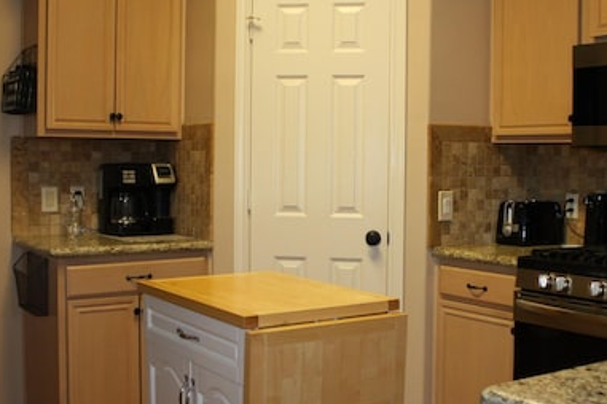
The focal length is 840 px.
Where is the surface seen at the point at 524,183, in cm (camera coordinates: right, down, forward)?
(107, -9, 400)

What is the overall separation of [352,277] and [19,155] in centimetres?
171

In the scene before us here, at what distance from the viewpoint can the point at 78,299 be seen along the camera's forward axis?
368 centimetres

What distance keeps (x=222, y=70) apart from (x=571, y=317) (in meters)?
1.93

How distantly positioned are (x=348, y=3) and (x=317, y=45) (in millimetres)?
232

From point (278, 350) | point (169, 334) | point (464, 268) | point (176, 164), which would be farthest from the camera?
point (176, 164)

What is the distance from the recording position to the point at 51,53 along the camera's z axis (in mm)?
3862

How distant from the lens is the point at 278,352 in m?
2.02

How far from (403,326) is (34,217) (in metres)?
2.55

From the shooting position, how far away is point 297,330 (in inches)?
80.2

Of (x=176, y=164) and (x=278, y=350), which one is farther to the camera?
(x=176, y=164)

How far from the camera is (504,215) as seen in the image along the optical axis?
3823 mm

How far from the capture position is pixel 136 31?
13.3 feet

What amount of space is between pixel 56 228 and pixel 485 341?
2169 mm

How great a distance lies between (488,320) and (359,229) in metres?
0.72

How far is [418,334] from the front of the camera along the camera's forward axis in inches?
147

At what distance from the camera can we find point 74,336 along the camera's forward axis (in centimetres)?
368

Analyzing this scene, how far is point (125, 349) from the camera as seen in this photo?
3.79 m

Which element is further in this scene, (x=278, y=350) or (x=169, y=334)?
(x=169, y=334)

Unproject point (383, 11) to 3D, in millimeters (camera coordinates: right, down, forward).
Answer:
(360, -860, 3761)

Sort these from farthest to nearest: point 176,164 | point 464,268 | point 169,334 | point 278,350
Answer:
point 176,164 → point 464,268 → point 169,334 → point 278,350

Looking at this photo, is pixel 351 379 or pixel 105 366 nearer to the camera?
pixel 351 379

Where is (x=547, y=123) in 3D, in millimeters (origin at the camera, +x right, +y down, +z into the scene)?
(1049, -339, 3541)
